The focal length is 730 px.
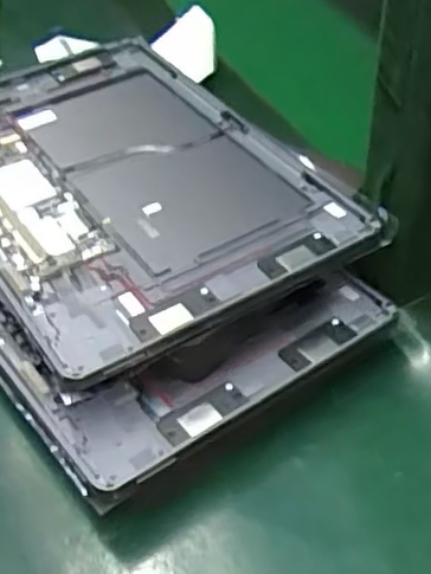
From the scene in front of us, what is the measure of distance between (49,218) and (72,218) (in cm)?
1.2

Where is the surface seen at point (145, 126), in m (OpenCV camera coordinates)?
(-0.040, -0.090, 0.441)

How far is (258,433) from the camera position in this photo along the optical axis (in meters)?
0.336

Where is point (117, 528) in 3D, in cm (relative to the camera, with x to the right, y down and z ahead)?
(-4.2, 10.3, 30.5)

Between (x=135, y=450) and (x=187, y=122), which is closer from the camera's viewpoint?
(x=135, y=450)

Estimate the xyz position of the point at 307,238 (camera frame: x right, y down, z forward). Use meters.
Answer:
(0.044, -0.022, 0.355)

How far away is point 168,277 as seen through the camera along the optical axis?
0.343m

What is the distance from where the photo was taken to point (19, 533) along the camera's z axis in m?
0.307

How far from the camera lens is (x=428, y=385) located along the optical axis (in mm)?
345

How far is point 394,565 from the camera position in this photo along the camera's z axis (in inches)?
11.04

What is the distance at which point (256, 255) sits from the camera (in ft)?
1.143

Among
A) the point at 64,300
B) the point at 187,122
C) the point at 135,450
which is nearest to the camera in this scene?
the point at 135,450

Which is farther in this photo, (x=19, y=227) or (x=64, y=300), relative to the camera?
(x=19, y=227)

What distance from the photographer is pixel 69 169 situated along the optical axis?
0.406 meters

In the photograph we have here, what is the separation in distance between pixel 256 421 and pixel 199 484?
4.2 cm

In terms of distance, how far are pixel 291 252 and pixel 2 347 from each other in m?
0.145

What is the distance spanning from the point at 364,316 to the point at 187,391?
9.6 centimetres

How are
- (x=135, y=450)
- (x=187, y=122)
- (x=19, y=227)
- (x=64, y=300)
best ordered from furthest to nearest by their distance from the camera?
(x=187, y=122) > (x=19, y=227) > (x=64, y=300) > (x=135, y=450)

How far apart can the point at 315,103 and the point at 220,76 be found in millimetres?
503

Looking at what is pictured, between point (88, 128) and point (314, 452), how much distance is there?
0.235 meters

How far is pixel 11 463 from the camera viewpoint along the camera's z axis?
0.331 meters

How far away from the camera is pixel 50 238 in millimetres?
370
